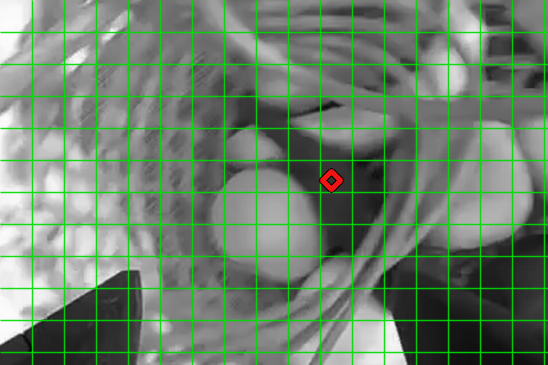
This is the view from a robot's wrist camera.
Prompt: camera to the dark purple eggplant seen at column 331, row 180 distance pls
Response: ~28.2 cm

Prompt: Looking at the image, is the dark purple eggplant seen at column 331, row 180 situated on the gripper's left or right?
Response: right

